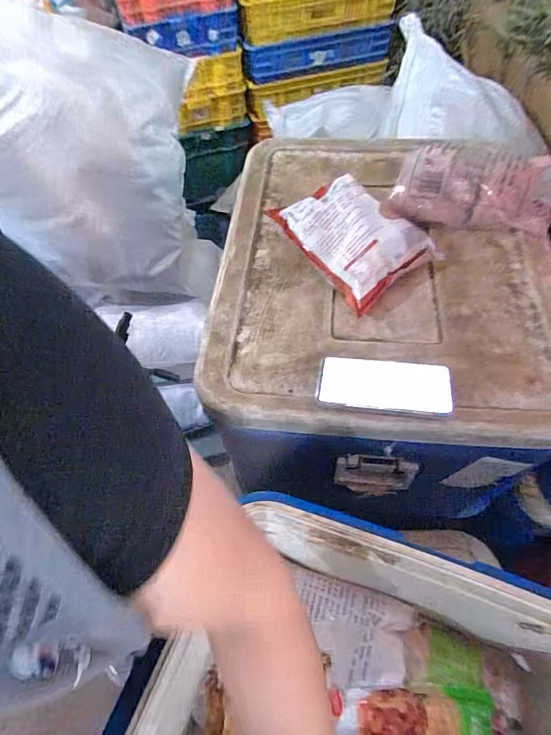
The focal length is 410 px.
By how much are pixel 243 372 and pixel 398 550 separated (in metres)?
0.290

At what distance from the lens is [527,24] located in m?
1.385

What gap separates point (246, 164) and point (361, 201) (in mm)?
314

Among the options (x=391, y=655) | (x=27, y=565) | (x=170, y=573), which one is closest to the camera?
(x=27, y=565)

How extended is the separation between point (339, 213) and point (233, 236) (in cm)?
18.4

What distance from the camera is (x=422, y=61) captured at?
4.078 ft

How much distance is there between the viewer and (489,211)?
0.673 m

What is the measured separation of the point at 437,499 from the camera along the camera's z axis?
0.665 m

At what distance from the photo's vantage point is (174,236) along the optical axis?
1.030 metres

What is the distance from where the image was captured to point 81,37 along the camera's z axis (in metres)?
0.867

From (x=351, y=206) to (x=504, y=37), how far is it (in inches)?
52.90

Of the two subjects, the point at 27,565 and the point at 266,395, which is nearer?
the point at 27,565

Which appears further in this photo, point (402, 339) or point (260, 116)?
point (260, 116)

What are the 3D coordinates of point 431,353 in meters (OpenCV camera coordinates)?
(0.217, -0.018, 0.571)

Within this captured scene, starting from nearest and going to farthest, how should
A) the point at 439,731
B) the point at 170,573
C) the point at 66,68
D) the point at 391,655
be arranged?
the point at 170,573, the point at 439,731, the point at 391,655, the point at 66,68

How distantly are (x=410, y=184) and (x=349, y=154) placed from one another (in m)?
0.235

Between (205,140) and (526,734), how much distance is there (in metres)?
2.095

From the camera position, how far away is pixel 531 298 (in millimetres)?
624

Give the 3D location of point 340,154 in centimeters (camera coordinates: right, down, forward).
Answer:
(13.4, -43.5, 86.7)

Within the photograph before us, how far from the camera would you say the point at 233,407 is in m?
0.523

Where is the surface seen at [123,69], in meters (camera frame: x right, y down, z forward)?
(-0.310, -0.607, 0.879)

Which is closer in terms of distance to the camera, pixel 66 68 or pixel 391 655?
pixel 391 655

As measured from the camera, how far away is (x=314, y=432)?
1.736 feet
